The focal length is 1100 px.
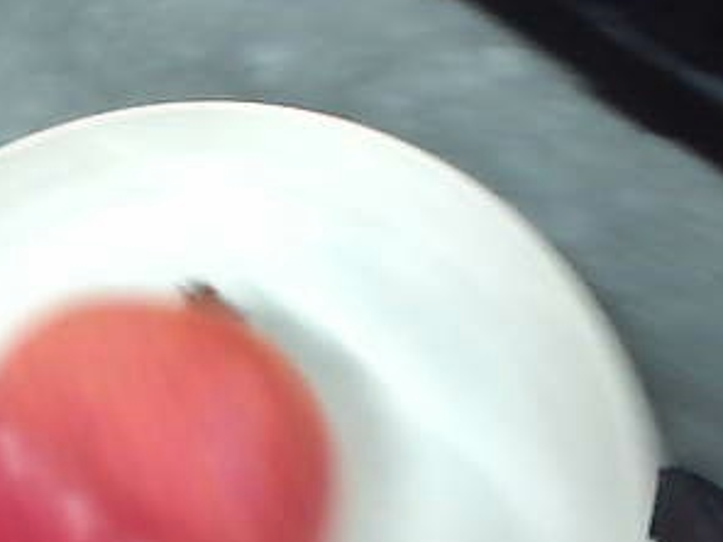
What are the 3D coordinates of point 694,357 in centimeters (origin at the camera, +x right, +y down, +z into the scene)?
(7.4, 1.9, 25.8)

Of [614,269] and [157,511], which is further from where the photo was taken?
[614,269]

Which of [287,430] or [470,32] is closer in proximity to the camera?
[287,430]

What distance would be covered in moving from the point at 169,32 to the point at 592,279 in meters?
0.139

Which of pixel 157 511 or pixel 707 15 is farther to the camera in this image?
pixel 707 15

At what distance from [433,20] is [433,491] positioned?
13.4cm

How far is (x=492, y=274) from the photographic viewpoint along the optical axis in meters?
0.251

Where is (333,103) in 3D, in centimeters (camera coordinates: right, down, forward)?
(-0.8, -4.6, 30.0)

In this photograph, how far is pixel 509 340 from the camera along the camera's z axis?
250 millimetres

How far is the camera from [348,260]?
271 millimetres

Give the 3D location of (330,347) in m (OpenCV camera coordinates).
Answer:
(-0.007, 0.019, 0.267)

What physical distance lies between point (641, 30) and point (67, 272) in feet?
0.503

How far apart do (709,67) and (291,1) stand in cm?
11.7

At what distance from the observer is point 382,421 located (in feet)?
0.844

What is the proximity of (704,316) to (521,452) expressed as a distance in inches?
2.19

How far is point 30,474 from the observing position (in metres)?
0.186

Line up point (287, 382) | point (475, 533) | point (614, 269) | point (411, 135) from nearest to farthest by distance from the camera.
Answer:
point (287, 382), point (475, 533), point (614, 269), point (411, 135)

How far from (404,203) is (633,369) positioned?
6.4 centimetres

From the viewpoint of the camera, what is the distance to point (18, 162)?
0.272 m

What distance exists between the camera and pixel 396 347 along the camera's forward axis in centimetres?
26.4

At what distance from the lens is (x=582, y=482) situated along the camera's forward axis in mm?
232

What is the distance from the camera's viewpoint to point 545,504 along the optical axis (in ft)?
0.773

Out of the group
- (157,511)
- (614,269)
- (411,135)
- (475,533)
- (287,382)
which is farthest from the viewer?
(411,135)
